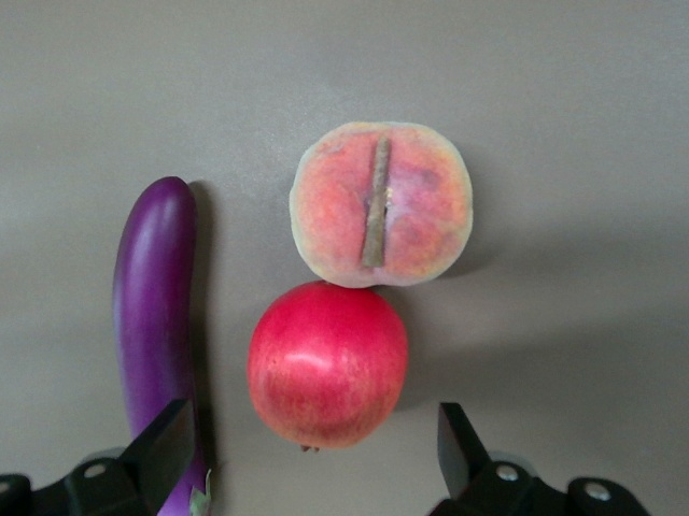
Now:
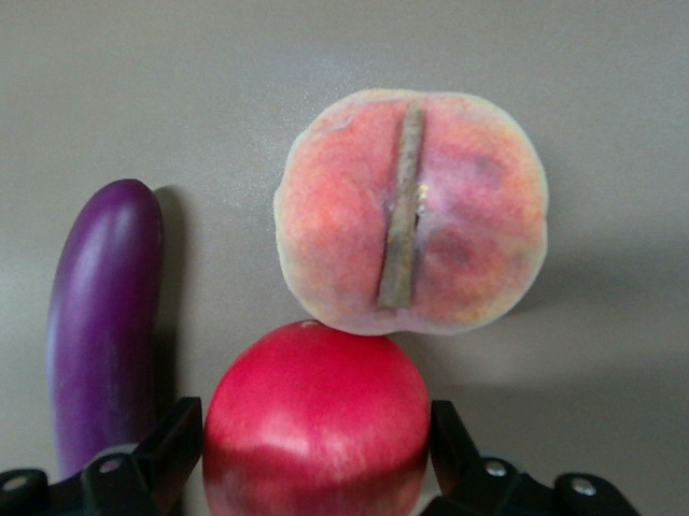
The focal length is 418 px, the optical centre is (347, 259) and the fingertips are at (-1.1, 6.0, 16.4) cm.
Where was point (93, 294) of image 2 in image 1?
[149, 263]
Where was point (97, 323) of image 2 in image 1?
[153, 285]
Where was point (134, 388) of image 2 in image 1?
[179, 335]
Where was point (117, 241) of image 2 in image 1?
[166, 224]
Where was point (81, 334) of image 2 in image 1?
[141, 294]
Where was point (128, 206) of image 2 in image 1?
[173, 198]
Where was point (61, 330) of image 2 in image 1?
[126, 290]
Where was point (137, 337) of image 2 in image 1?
[181, 296]
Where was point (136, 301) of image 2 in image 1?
[180, 269]
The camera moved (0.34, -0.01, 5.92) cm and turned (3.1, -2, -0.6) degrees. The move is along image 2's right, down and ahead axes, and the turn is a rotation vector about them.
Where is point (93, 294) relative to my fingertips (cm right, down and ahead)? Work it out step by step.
Match in image 1: (149, 263)
Lens distortion: small
Without the rotation = (149, 263) rotated by (-3.1, 2, 0.6) degrees = (166, 283)
Disparity in x = 166 - 93 = 73 px
Pixels from centre = 166 - 347 = -181 px
Depth = (focal length * move right - pixels from centre * move ahead) / disparity = (418 * 0.34 - (-181) * 5.92) / 73 = (142.12 - (-1071.52)) / 73 = 1213.64 / 73 = 16.6 cm
Right of the camera = (x - centre x) * depth / focal length = (93 - 347) * 16.6 / 418 = -10.1 cm
Down from the camera = (y - centre y) * depth / focal length = (294 - 259) * 16.6 / 418 = 1.4 cm
From the fingertips = (right, down, depth) - fingertips = (-10.1, 1.4, 16.6) - (-1.1, 6.0, 16.4) = (-9.0, -4.6, 0.2) cm
If I closed now, would that point be between the fingertips? no
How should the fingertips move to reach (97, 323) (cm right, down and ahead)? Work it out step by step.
Match in image 1: (153, 285)
Lens distortion: small
Without the rotation = (153, 285) rotated by (-3.1, 2, 0.6) degrees = (169, 305)
Disparity in x = 169 - 97 = 72 px
Pixels from centre = 169 - 347 = -178 px
Depth = (focal length * move right - pixels from centre * move ahead) / disparity = (418 * 0.34 - (-178) * 5.92) / 72 = (142.12 - (-1053.76)) / 72 = 1195.88 / 72 = 16.6 cm
Right of the camera = (x - centre x) * depth / focal length = (97 - 347) * 16.6 / 418 = -9.9 cm
Down from the camera = (y - centre y) * depth / focal length = (323 - 259) * 16.6 / 418 = 2.5 cm
From the fingertips = (right, down, depth) - fingertips = (-9.9, 2.5, 16.6) - (-1.1, 6.0, 16.4) = (-8.8, -3.5, 0.2) cm
If I closed now, would that point be between the fingertips? no
